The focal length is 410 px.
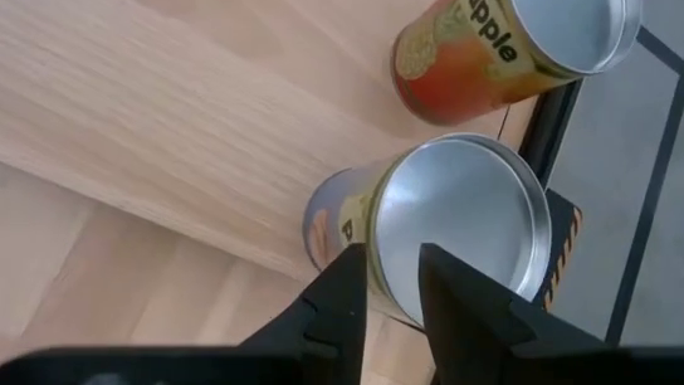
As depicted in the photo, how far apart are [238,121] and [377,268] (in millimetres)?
121

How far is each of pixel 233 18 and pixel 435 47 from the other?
4.11 inches

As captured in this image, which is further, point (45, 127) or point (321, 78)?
point (321, 78)

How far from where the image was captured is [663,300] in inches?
63.55

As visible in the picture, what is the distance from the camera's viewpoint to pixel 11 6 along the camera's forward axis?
184 mm

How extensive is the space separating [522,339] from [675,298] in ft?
6.952

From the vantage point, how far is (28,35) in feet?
0.607

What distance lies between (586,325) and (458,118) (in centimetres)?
158.8

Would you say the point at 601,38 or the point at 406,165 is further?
the point at 601,38

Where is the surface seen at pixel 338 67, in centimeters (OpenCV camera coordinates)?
(-0.2, -7.0, 23.0)

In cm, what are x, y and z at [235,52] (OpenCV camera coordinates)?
(-5.4, -7.2, 21.3)

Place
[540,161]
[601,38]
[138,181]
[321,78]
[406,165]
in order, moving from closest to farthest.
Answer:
[406,165] → [601,38] → [138,181] → [321,78] → [540,161]

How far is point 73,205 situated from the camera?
22.5 centimetres

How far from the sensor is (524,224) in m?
0.147

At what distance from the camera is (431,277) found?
93mm

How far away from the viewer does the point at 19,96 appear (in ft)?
0.598

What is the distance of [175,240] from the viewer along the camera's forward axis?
9.43 inches

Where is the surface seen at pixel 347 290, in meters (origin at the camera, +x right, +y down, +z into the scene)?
(0.001, 0.019, 0.081)

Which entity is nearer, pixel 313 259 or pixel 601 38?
pixel 601 38

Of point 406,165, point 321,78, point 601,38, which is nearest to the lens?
point 406,165

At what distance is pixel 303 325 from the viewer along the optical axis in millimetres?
65

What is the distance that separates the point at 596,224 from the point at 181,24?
1690 millimetres

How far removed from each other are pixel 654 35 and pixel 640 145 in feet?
1.610
